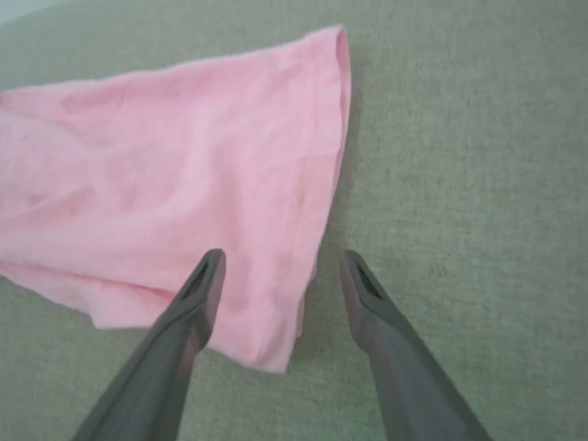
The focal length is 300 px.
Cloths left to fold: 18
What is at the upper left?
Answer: A pink cloth
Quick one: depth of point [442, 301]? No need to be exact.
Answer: 12 cm
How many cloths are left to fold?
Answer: There are 18 cloths left to fold.
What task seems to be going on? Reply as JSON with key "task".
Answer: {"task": "handling or folding a pink cloth"}
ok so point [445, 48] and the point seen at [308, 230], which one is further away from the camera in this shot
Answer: point [445, 48]
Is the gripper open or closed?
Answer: Open
